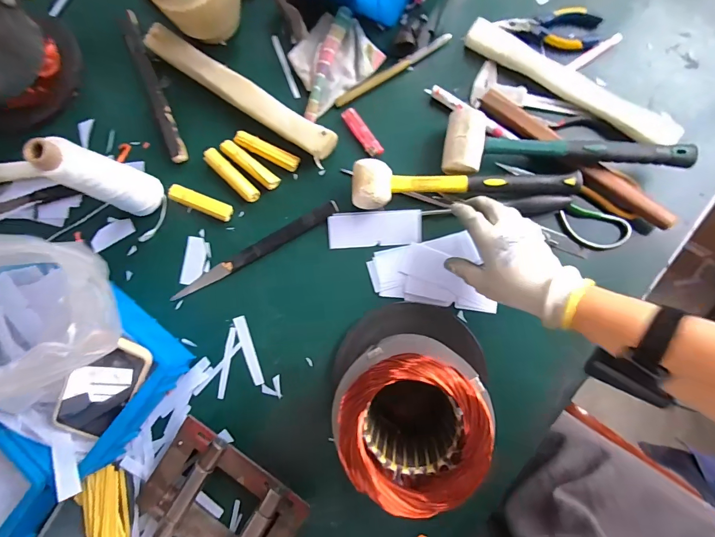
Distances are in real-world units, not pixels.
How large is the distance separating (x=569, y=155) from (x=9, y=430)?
30.44 inches

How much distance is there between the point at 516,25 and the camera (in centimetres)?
50.7

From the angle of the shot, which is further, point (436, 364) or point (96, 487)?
point (96, 487)

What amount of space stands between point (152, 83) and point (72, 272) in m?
0.369

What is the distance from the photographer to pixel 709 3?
488mm

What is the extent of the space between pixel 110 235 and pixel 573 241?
672mm

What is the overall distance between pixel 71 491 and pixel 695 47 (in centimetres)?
95.0

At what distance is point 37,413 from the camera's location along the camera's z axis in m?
0.482

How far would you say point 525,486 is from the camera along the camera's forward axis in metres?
0.512

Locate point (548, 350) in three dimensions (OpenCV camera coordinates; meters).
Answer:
(0.249, 0.107, 0.477)

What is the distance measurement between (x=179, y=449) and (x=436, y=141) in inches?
21.64

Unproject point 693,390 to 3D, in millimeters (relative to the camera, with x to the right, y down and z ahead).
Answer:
(289, 105, 314)

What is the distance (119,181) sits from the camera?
1.623 ft

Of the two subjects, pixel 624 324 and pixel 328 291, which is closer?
pixel 624 324

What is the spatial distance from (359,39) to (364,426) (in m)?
0.516

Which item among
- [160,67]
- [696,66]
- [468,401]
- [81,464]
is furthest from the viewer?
[160,67]

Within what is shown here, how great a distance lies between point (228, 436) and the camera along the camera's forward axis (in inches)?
20.11

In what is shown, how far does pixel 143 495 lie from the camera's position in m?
0.488

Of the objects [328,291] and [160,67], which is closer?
[328,291]

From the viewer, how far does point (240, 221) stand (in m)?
0.542

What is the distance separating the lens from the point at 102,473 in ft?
1.680

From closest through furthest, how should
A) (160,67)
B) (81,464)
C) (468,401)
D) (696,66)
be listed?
1. (468,401)
2. (81,464)
3. (696,66)
4. (160,67)

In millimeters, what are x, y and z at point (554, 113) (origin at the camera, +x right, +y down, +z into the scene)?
(265, -209, 493)
